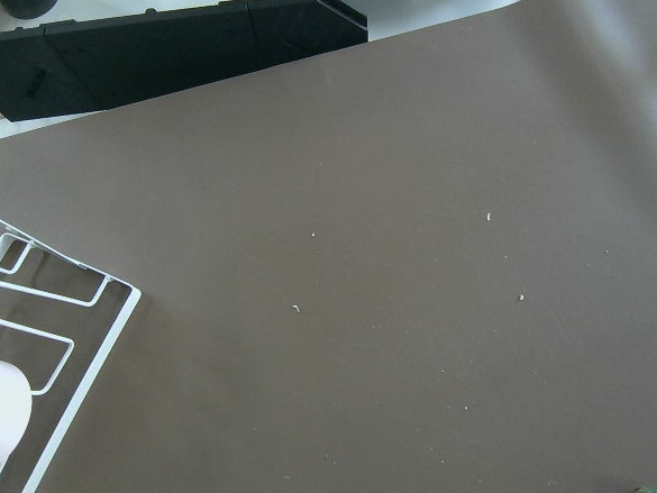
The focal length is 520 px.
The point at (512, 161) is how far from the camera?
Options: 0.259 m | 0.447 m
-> 0.447 m
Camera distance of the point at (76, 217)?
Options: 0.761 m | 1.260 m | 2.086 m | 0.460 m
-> 0.460 m
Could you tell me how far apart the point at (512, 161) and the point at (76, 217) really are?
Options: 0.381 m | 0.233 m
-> 0.381 m
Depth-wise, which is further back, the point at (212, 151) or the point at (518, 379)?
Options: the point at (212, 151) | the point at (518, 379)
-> the point at (212, 151)
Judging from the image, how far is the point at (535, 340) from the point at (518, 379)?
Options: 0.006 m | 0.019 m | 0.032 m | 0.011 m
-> 0.032 m
